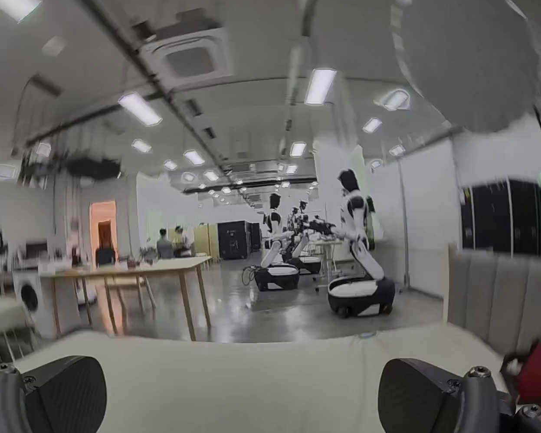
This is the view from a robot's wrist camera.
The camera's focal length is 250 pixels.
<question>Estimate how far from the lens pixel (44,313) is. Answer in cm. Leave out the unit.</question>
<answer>169.8</answer>
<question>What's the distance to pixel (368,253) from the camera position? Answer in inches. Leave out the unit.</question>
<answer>96.3</answer>
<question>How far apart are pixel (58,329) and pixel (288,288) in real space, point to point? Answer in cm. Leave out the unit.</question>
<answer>324.5</answer>
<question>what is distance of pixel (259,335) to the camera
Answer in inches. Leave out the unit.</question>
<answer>87.3</answer>
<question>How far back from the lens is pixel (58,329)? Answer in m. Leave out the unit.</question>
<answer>1.746</answer>
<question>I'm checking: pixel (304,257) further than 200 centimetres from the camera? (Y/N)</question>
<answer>Y.</answer>
